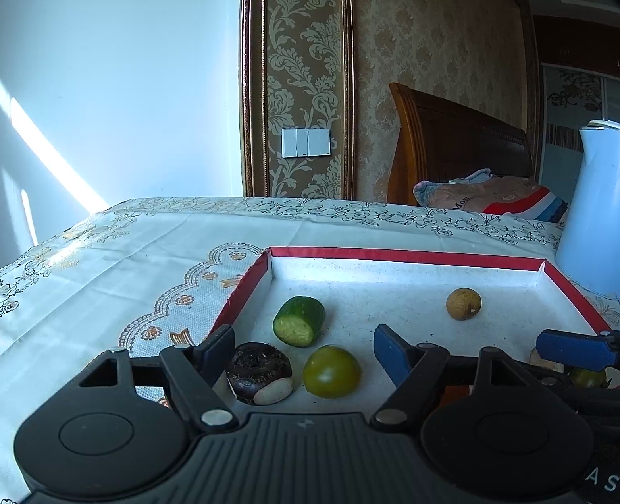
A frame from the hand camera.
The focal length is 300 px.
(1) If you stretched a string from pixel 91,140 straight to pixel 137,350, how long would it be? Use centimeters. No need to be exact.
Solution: Roughly 74 centimeters.
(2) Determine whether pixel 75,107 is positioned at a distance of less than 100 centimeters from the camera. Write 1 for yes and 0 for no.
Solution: 1
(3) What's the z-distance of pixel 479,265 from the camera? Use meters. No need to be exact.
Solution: Roughly 0.28 meters.
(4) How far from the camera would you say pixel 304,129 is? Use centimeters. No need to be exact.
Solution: Roughly 88 centimeters.
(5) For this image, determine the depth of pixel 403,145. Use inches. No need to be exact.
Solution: Roughly 44 inches.
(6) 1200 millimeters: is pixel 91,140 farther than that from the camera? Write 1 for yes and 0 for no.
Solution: 0
